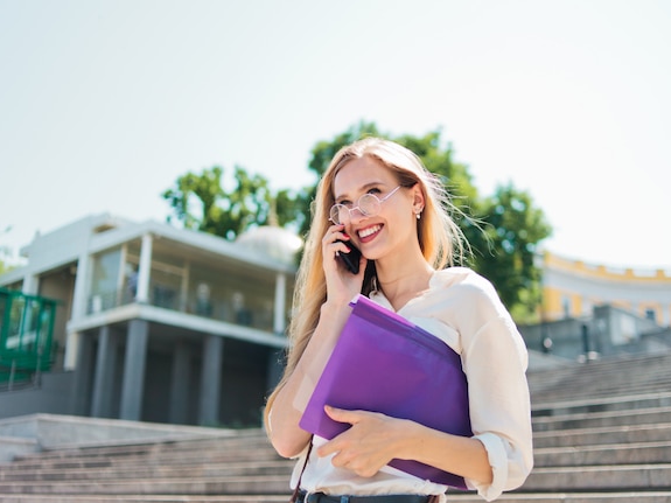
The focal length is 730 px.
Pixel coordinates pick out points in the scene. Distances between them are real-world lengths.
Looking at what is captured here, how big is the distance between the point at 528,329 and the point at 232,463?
21.7 meters

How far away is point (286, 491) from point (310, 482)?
538 cm

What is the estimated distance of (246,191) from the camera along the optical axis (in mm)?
35389

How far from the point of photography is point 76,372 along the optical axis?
25.4 metres

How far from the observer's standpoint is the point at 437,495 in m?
1.63

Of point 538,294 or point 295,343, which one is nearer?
point 295,343

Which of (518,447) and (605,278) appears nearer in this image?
(518,447)

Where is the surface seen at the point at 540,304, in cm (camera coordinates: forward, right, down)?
(3135, 882, 226)

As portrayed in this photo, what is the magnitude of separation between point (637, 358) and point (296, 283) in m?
13.5

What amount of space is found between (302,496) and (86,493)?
8.11 metres

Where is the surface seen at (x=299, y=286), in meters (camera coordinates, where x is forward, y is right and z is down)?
(2.32, -0.12, 0.11)

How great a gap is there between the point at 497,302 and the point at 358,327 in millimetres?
360

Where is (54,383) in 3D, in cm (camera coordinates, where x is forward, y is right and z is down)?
(2474, -956, 448)

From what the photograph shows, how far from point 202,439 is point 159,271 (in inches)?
579

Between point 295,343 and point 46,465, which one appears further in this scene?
point 46,465

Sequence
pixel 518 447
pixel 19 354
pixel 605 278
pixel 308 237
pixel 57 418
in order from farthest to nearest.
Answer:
1. pixel 605 278
2. pixel 19 354
3. pixel 57 418
4. pixel 308 237
5. pixel 518 447

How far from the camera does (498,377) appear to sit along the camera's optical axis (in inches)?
62.8

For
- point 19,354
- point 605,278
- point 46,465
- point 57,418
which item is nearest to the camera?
point 46,465

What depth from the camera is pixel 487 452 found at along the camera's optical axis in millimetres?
1539

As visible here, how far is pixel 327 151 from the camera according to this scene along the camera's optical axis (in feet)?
94.4

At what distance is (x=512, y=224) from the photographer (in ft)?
92.4

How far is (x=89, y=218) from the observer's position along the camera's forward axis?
2656 cm

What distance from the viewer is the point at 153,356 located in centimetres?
2888
